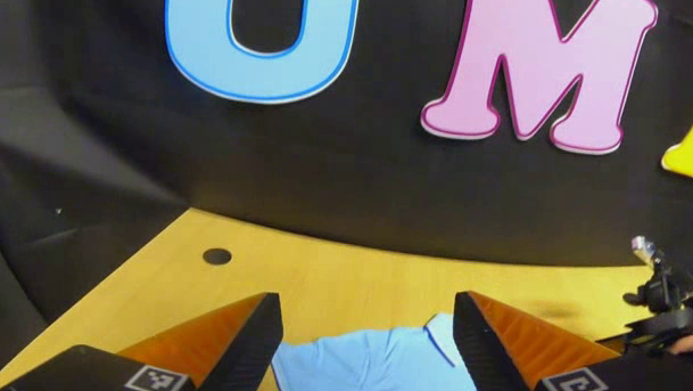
Prompt: If I drew a straight line from point (337, 64) to point (669, 125), how long would it be? (Unit: inches)
Response: 22.3

Prompt: How far is point (582, 244) beyond point (643, 149) as seen from the camera? (Unit: inches)
Response: 6.2

Prompt: How much distance separates the camera from point (337, 64)? (Unit: inches)
Response: 17.9

Prompt: Check whether the distance from the camera to point (124, 330) exceeds 8 in.
Response: Yes.

Prompt: How far away from the viewer does point (669, 125) sit? (Unit: inches)
Response: 16.6

Prompt: From the camera's point of view, is point (572, 68) more than 7 in away?
Response: Yes.

Prompt: From the camera's point of view, is point (346, 92) more than 10 in away?
Response: Yes.

Prompt: Say how far point (124, 330) is from point (582, 244). (Unit: inches)
Response: 32.2

